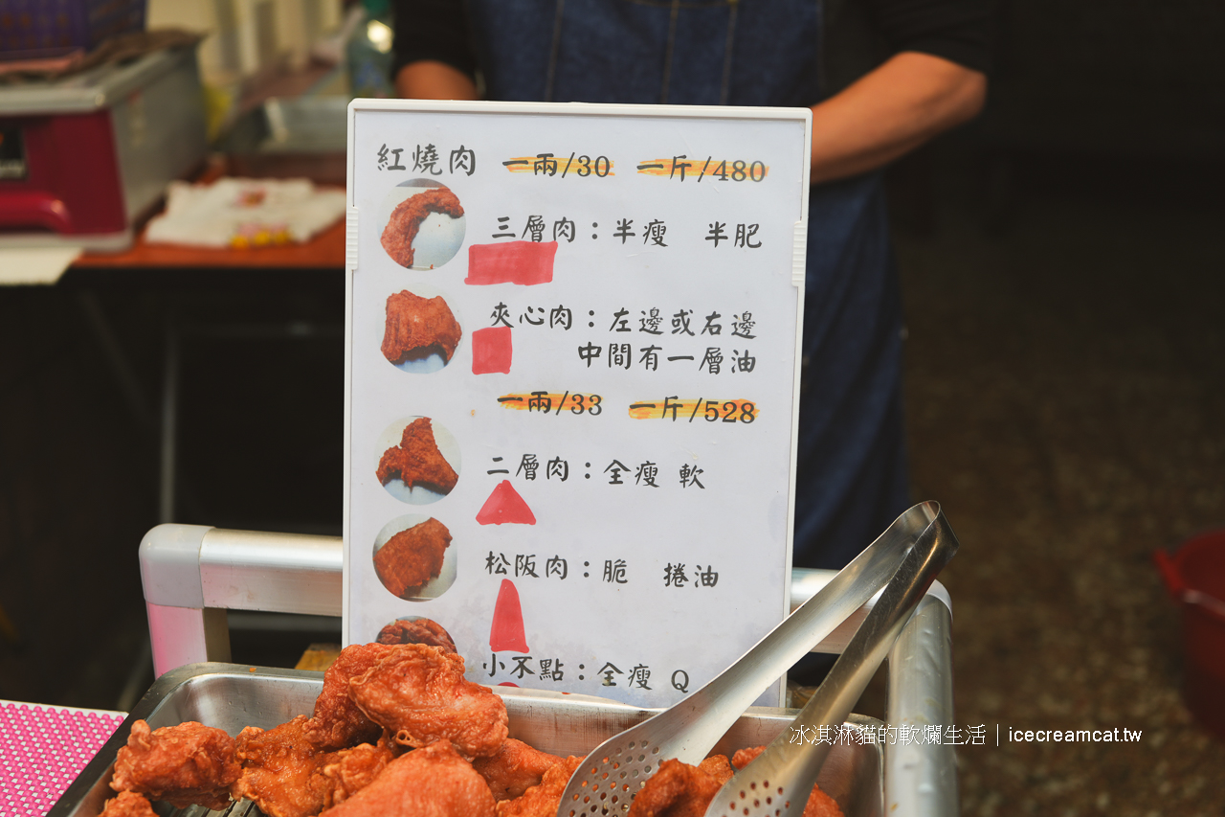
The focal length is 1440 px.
Input: Is the menu board frame in excess of 60cm from the lens? Reply YES or NO.
Output: YES
Input: distance from camera to the fried pork piece at (430,700) (centimeters)?
Output: 88.5
Input: What's the camera's distance to the white menu board (centimeters)?
Output: 93.4
